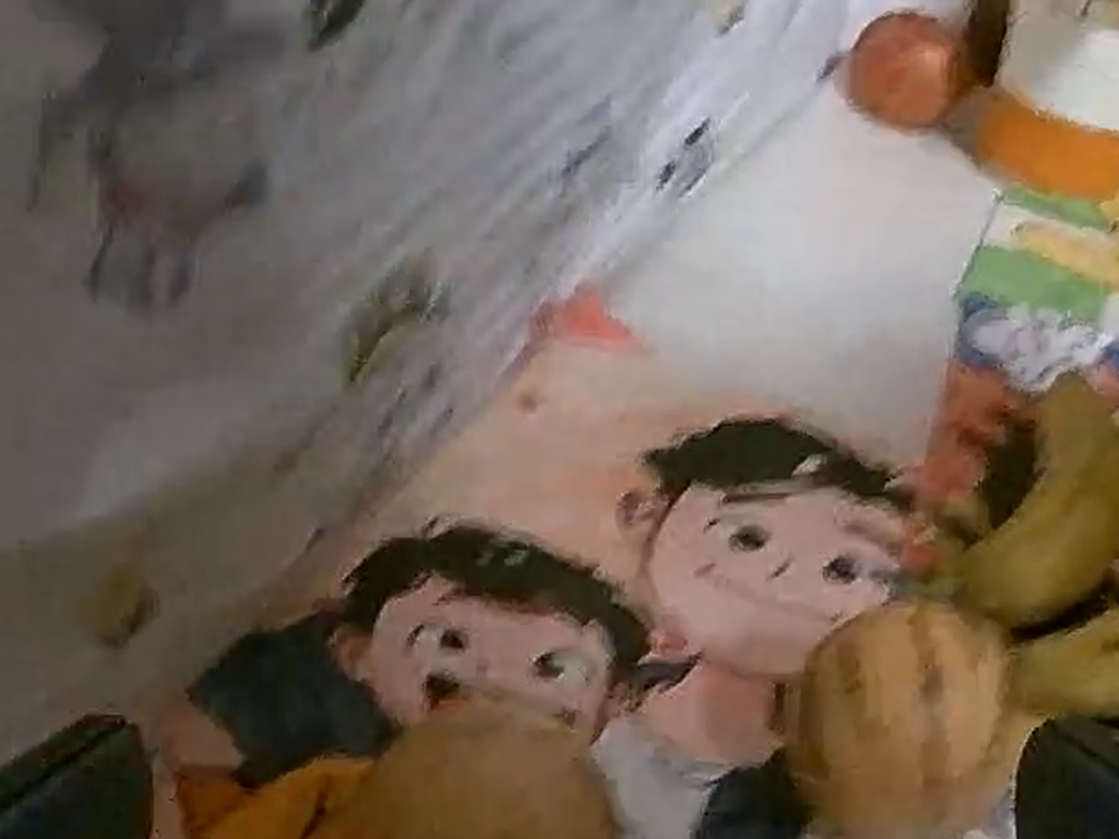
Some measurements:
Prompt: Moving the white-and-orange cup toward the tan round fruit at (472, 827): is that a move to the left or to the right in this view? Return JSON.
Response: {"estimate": "left"}

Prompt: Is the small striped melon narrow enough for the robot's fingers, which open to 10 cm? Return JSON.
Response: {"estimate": true}

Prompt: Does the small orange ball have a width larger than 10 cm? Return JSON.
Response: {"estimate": false}

